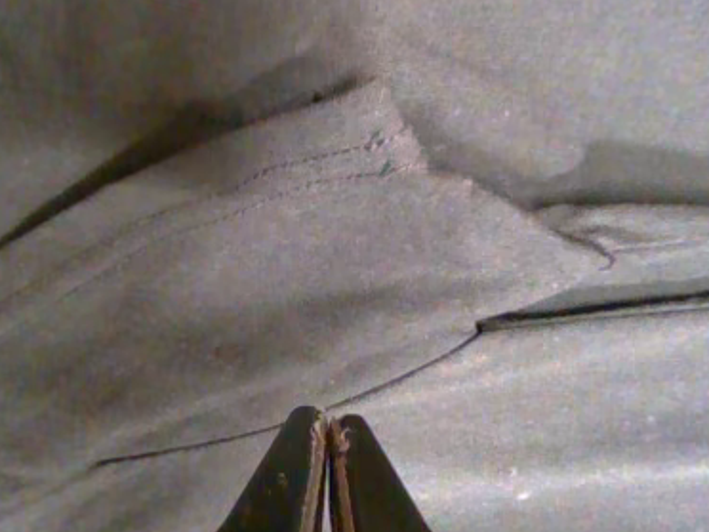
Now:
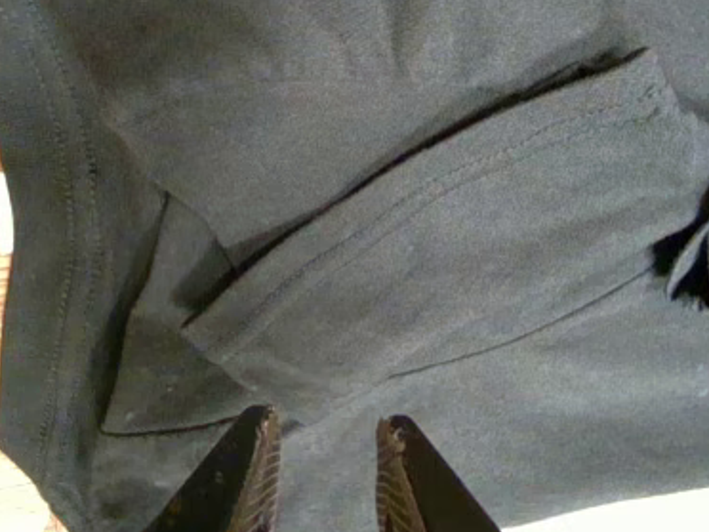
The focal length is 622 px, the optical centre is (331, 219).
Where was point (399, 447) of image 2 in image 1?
on the gripper
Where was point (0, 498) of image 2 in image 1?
out of view
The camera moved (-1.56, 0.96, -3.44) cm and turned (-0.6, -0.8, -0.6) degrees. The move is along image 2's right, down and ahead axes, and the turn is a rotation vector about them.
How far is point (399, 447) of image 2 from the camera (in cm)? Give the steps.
Same point in image 1: it moves with the camera, so can't triangulate
Estimated depth ≈ 7.8 cm
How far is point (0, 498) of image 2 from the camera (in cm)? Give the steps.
Same point in image 1: out of view, so can't triangulate
Estimated depth ≈ 22.7 cm
